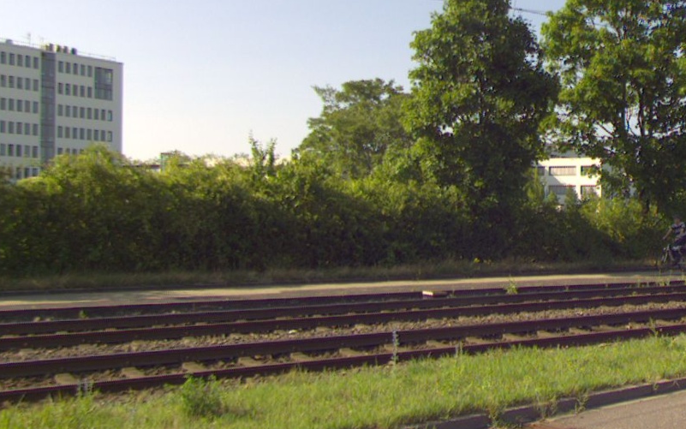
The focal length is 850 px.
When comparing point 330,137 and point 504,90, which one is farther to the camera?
point 330,137

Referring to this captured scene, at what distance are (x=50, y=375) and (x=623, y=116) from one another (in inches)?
1022

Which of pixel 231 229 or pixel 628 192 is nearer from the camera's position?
pixel 231 229

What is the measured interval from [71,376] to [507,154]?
19.2 meters

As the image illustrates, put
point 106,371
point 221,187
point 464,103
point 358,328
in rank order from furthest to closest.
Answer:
point 464,103, point 221,187, point 358,328, point 106,371

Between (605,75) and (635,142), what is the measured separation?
302 cm

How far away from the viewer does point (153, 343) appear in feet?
38.1

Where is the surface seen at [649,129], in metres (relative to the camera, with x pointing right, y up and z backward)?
(11.60, 3.10, -30.92)

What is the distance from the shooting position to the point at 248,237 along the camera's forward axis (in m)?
22.8

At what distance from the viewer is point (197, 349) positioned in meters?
10.3

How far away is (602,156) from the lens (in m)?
31.2

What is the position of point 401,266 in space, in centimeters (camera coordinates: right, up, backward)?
(167, -141, -2396)

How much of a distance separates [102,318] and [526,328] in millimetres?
6327

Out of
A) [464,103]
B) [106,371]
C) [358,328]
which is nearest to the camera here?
[106,371]

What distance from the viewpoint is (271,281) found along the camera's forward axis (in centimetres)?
2180

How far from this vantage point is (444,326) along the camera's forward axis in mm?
11992

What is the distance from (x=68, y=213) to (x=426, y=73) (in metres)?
10.9

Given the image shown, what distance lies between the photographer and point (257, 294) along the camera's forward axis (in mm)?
17673

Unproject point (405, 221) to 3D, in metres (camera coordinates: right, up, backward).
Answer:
(1.87, -0.19, -24.98)

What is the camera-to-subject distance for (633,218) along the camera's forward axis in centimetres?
2994

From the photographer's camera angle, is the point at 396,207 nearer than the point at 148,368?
No

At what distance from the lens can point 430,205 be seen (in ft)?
85.7

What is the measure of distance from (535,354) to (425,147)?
59.1 feet
